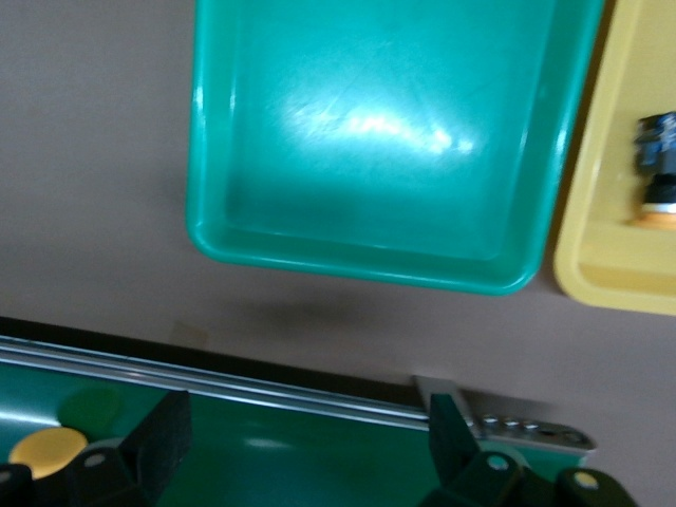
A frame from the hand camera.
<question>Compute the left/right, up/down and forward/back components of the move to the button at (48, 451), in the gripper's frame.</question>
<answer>0.178 m left, 0.079 m down, 0.092 m forward.</answer>
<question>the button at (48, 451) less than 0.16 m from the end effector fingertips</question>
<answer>No.</answer>
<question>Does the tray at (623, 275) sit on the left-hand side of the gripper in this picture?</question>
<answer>No.</answer>
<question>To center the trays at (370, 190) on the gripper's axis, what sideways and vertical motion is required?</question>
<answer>0.034 m right, 0.091 m up.</answer>
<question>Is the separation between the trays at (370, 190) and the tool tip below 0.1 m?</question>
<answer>No.</answer>
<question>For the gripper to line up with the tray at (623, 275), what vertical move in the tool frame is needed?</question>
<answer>0.026 m up.</answer>
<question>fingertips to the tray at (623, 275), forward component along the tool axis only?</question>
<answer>Roughly 0.154 m.</answer>
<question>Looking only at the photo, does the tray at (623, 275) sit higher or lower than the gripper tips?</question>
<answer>Higher.</answer>
